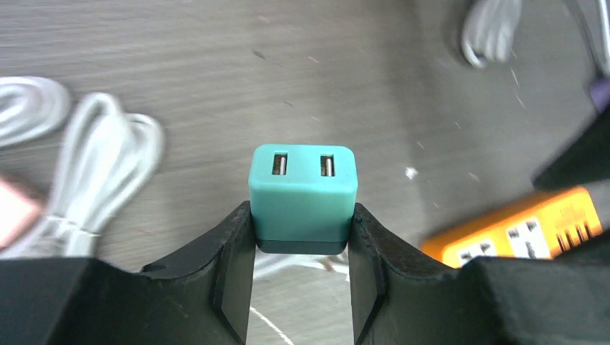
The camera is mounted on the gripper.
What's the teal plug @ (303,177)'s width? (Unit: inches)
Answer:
1.5
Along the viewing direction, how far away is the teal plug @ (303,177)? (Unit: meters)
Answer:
0.114
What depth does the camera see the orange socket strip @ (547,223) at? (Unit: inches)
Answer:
10.3
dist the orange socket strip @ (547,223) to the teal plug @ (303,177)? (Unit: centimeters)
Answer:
25.8
